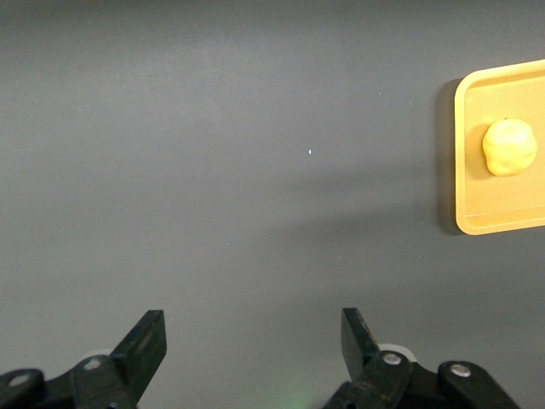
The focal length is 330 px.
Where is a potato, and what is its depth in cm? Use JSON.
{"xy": [509, 146], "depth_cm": 48.6}
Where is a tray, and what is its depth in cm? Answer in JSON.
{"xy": [471, 183], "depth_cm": 55.4}
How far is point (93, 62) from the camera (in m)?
0.52
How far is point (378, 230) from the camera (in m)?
0.58
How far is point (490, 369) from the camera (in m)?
0.66
